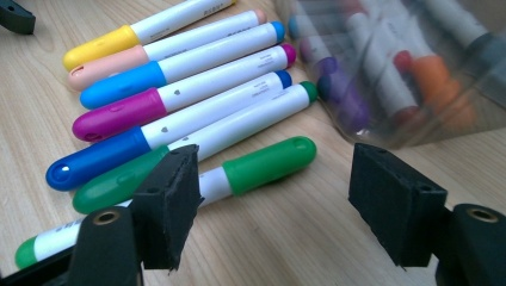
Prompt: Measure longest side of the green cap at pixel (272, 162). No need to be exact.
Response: Around 5 cm.

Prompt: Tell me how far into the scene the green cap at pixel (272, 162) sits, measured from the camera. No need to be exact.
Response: Around 12 cm.

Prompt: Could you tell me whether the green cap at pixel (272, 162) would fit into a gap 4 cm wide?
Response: Yes.

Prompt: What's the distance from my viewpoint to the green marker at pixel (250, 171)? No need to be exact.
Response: Around 12 cm.

